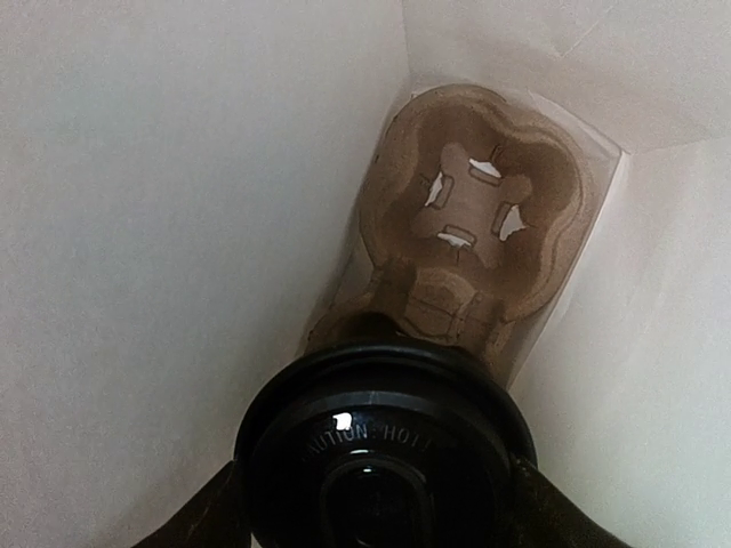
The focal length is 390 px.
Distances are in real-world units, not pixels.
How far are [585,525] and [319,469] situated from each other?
5.9 cm

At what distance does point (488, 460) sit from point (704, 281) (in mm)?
163

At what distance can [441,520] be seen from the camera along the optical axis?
78 mm

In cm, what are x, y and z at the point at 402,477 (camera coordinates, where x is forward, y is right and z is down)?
(7.9, 0.7, 4.4)

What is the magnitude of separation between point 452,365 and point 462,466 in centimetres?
2.5

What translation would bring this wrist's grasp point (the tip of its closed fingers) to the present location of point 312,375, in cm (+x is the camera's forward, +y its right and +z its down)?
(0.0, -1.6, -3.0)

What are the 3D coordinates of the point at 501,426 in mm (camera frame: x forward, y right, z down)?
(93, 34, 38)

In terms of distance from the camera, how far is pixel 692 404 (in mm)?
143

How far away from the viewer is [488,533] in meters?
0.077

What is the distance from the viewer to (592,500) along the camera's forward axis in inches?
6.68

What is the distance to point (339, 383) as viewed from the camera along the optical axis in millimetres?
85

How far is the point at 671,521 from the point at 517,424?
6.22 inches

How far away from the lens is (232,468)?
0.279 feet

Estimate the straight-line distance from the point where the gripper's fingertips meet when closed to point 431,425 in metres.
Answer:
0.028

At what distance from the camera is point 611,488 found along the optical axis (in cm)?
16.4

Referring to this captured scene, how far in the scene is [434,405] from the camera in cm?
8.0

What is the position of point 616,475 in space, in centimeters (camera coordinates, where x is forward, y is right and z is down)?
(16.4, 13.3, 10.6)

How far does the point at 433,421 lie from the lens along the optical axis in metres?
0.080

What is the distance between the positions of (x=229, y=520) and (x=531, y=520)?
70 millimetres
